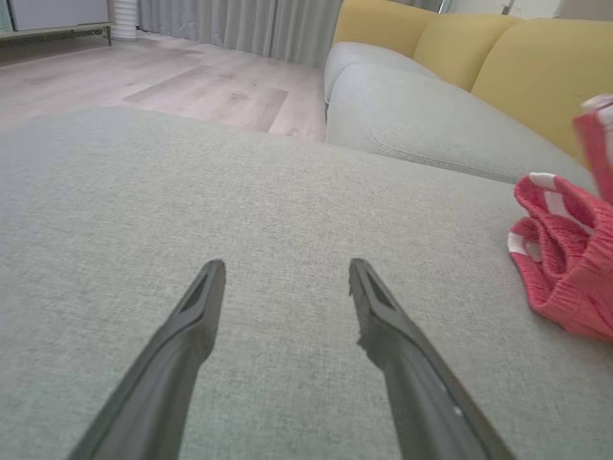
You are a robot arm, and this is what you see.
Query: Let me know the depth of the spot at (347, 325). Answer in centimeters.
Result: 16.9 centimeters.
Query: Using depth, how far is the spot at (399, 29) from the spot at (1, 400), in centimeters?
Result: 288.5 centimeters.
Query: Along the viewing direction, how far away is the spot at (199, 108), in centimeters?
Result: 155.3 centimeters.
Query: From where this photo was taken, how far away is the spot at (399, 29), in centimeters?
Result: 240.0 centimeters.
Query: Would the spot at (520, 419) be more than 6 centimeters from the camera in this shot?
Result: Yes.
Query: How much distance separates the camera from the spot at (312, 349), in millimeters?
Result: 154 millimeters.
